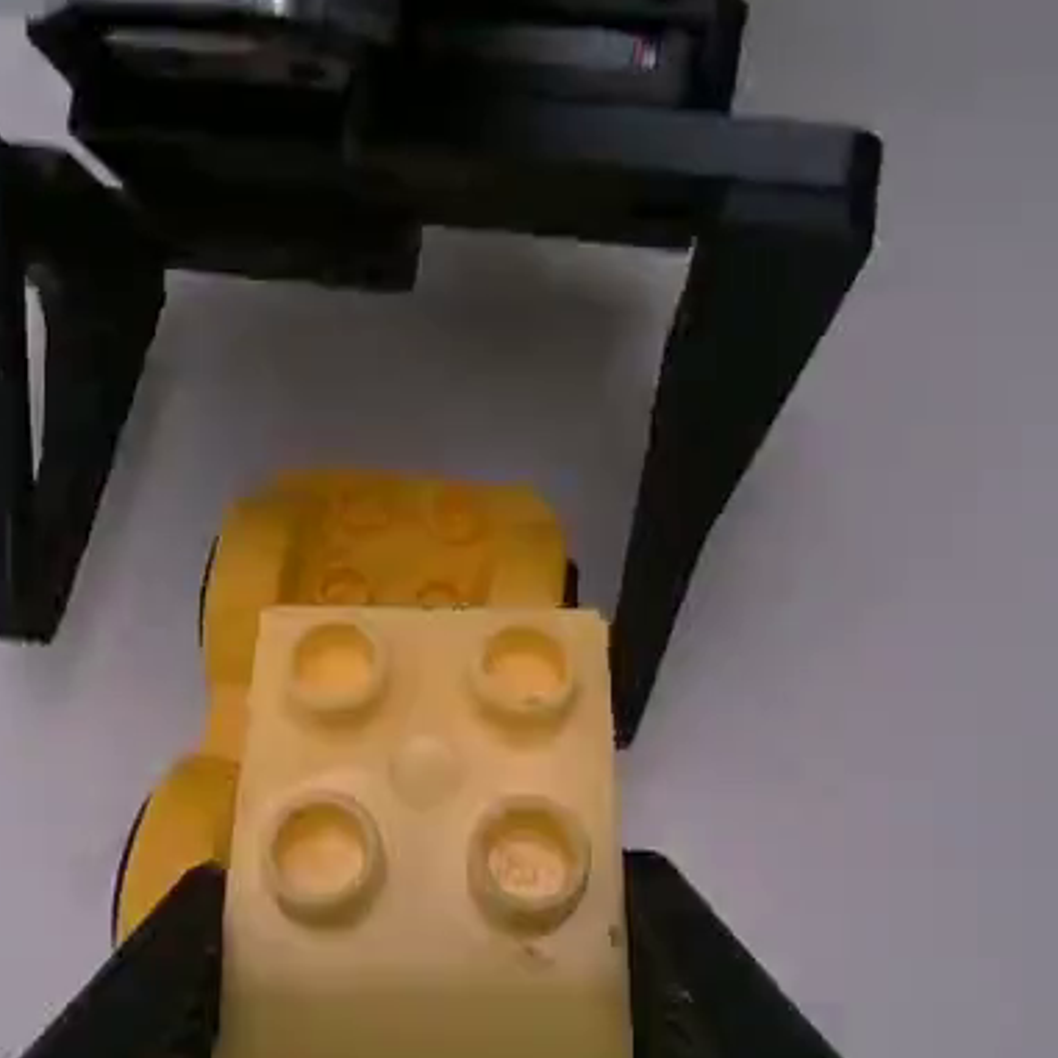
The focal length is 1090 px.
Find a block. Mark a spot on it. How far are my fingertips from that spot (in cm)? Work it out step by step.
Where the fingertips would meet: pixel (429, 917), depth ≈ 9.5 cm
Block: pixel (429, 942), depth ≈ 8.2 cm
Ahead = object depth − fingertip depth = 8.2 − 9.5 = -1.3 cm
Right of the fingertips ≈ 0.0 cm
Down from the fingertips ≈ -0.3 cm
Total distance = √(ahead² + right² + down²) = √((-1.3)² + 0.0² + (-0.3)²) = 1.3 cm
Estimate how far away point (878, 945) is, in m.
0.170
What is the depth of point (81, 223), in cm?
17.4
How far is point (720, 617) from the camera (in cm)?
19.7
